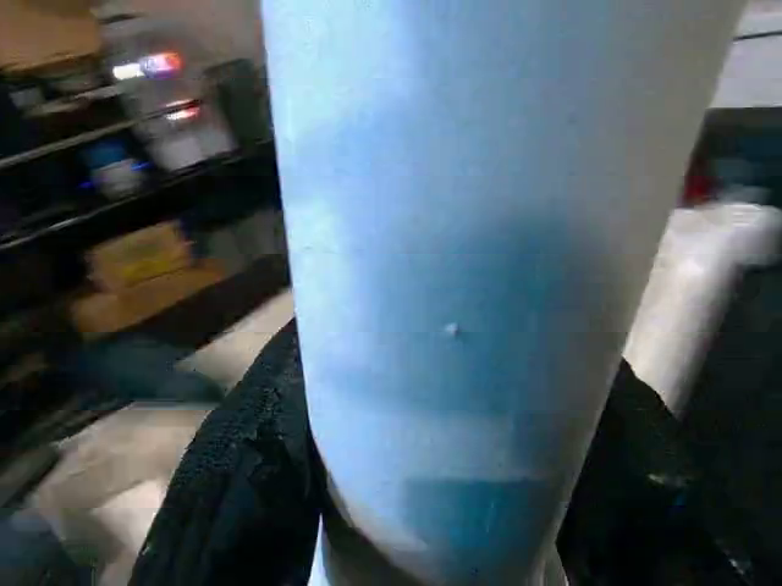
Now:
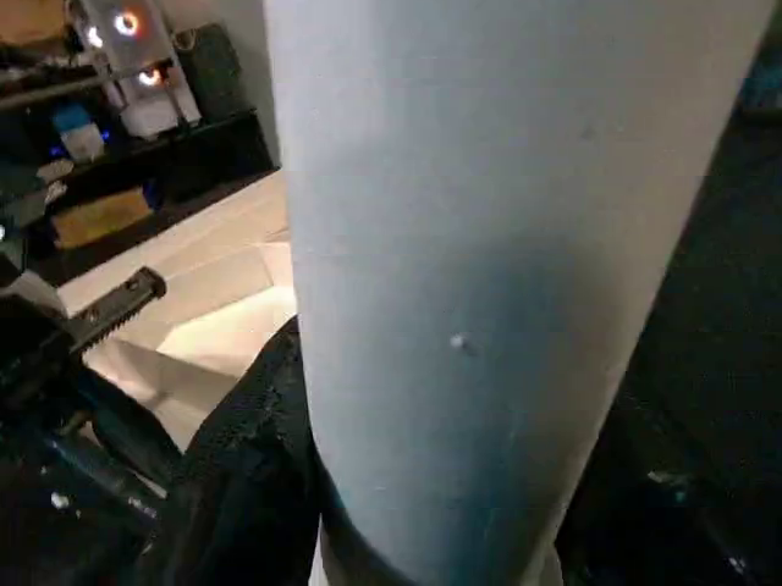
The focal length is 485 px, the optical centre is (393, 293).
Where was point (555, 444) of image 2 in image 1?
on the gripper
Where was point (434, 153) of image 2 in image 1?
out of view
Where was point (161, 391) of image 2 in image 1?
hidden
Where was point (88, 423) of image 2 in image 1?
out of view
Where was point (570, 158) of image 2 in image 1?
out of view
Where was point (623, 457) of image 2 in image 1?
on the gripper
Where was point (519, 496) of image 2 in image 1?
on the gripper
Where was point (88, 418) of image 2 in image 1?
out of view
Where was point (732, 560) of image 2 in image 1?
on the gripper
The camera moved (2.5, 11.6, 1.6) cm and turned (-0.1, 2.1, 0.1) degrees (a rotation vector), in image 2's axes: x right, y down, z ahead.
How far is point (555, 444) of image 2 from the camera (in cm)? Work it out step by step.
Same point in image 1: it moves with the camera, so can't triangulate
Estimated depth ≈ 6.2 cm
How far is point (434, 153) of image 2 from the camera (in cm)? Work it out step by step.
Same point in image 1: out of view, so can't triangulate
Estimated depth ≈ 4.5 cm
